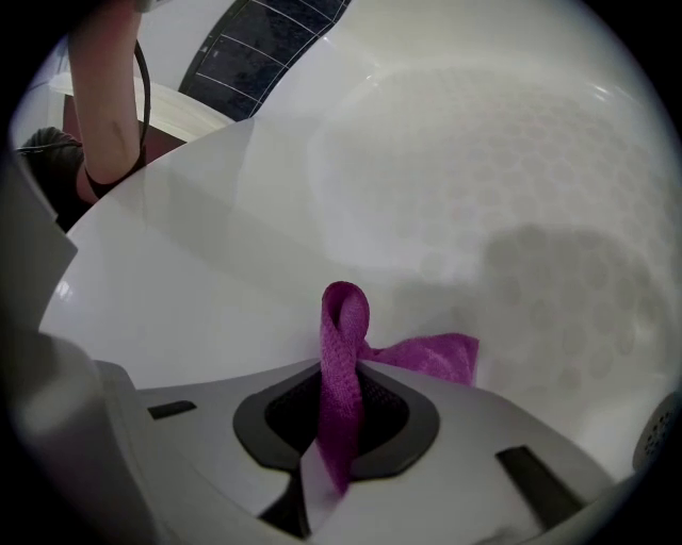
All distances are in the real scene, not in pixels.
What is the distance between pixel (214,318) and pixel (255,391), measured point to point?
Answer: About 9.7 inches.
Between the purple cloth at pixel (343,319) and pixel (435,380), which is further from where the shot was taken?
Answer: Looks like the purple cloth at pixel (343,319).
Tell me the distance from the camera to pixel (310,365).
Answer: I'd estimate 2.9 inches.
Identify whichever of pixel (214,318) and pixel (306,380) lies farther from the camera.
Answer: Pixel (214,318) lies farther out.
